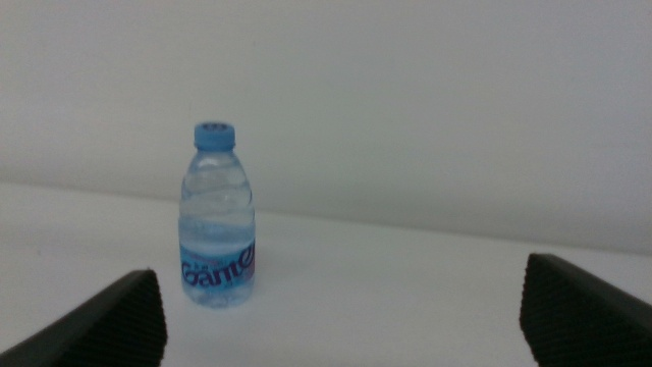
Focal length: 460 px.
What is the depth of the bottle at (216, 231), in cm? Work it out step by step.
True size ≈ 16.1 cm
Edge pixels: (216, 122), (216, 307)
Apparent size = 307 - 122 = 185 px
Distance = focal length × true size / apparent size = 460 × 16.1 / 185 = 40.0 cm
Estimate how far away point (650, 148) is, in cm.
57.1
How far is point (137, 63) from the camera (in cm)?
58.8
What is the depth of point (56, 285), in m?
0.429
